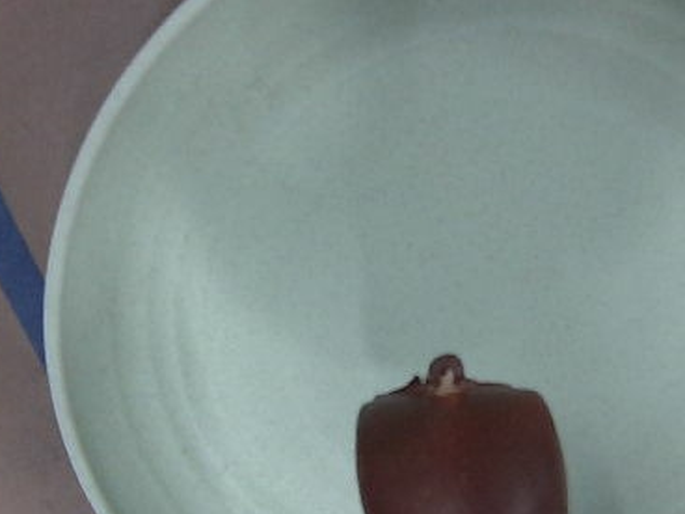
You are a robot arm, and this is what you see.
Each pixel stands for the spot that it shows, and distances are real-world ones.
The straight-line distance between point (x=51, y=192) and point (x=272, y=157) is 2.0 in.
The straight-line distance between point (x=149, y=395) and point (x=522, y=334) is 3.5 in.
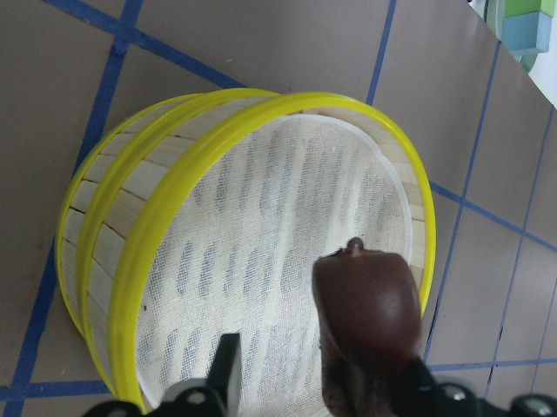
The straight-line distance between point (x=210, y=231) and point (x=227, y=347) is 3.4 in.
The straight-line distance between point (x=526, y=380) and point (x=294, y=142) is 33.3 in.
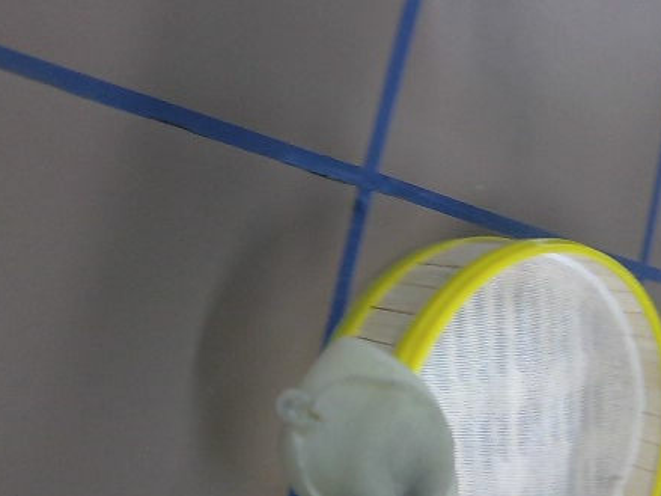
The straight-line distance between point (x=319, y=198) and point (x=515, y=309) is 5.1 in.
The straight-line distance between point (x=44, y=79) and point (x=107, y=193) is 2.1 in.
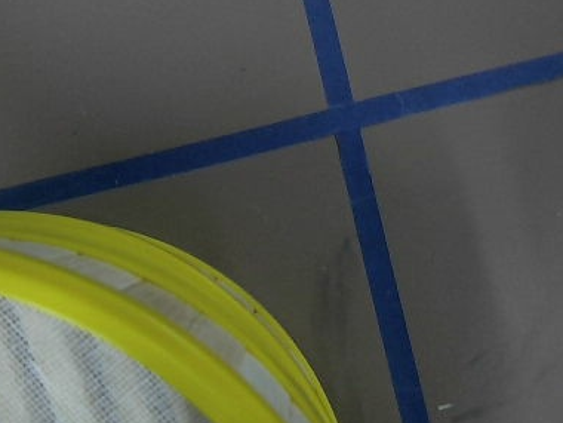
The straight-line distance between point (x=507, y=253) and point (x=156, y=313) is 6.4 in.
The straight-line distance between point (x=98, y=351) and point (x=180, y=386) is 1.6 in.
